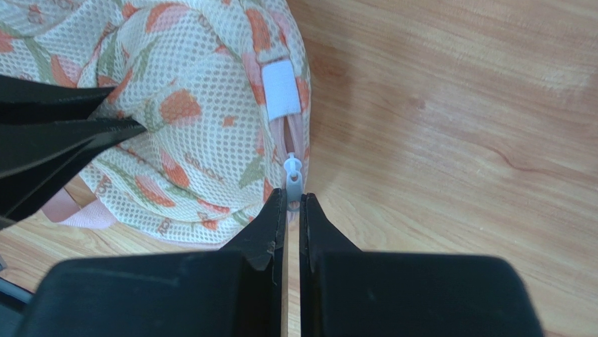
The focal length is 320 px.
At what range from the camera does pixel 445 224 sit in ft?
0.597

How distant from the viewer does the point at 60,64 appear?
188mm

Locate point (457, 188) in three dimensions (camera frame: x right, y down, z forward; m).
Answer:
(0.086, 0.011, 0.175)

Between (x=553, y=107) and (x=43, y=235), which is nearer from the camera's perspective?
(x=553, y=107)

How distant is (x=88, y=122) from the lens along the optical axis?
0.146m

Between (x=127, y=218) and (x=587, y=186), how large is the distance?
0.868 ft

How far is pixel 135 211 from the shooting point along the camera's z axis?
0.693ft

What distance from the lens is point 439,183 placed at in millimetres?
176

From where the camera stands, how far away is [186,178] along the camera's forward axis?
0.177m

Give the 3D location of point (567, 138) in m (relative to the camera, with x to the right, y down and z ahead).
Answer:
(0.130, -0.015, 0.156)

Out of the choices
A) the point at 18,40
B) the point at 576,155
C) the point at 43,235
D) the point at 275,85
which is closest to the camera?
the point at 275,85

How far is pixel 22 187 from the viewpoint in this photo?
0.142 meters

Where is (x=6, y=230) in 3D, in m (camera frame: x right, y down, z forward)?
(-0.247, 0.052, 0.268)

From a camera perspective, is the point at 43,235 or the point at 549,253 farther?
the point at 43,235

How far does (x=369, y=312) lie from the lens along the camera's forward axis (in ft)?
0.102

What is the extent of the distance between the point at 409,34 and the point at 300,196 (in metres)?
0.097

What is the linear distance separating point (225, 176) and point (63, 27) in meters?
0.123

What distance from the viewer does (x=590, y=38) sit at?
0.466 feet

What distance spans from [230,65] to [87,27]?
0.095 metres

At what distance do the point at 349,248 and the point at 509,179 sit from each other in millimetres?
128

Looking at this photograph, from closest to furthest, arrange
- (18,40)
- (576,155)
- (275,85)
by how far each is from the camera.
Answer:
1. (275,85)
2. (576,155)
3. (18,40)

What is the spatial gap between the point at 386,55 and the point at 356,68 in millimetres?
16

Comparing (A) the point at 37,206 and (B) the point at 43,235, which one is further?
(B) the point at 43,235
